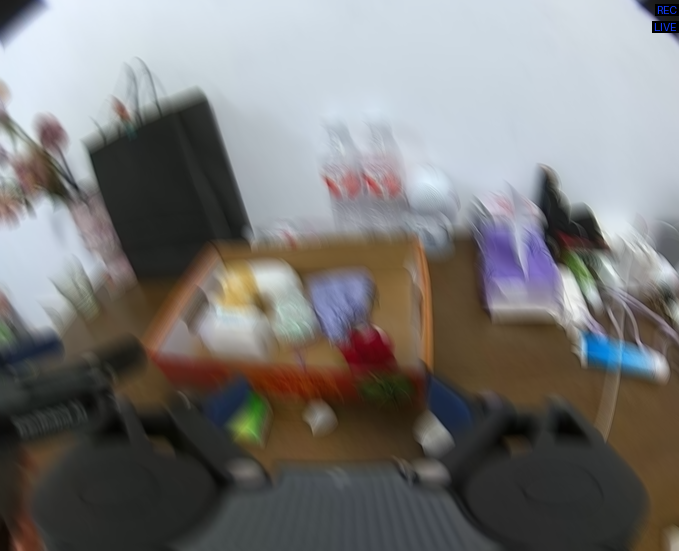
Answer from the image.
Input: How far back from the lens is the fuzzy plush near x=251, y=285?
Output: 44.2 cm
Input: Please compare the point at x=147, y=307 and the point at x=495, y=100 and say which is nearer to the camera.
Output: the point at x=495, y=100
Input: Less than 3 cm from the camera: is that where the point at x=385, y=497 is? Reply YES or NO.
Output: NO
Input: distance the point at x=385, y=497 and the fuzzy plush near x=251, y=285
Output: 42.0 cm
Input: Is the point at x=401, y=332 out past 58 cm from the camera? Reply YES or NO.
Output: NO
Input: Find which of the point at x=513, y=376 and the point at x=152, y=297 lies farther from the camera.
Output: the point at x=152, y=297
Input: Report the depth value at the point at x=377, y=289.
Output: 46.4 cm
